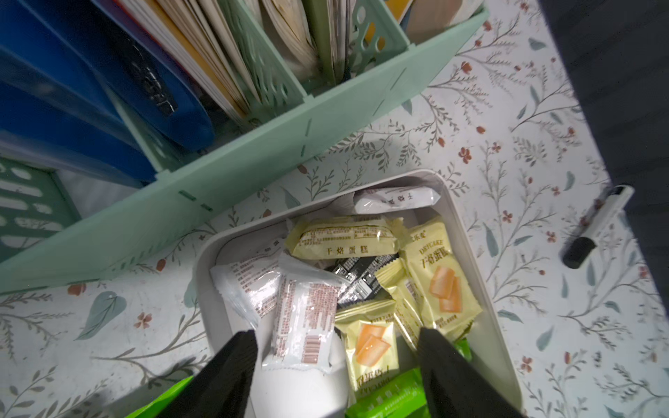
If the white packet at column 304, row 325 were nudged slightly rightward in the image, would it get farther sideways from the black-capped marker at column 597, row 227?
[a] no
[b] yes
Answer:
[a]
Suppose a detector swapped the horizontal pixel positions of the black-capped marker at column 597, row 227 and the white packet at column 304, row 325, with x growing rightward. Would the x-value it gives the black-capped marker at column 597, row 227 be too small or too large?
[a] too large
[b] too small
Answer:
[b]
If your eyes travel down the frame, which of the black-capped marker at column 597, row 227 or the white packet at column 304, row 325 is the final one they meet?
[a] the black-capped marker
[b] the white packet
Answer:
[b]
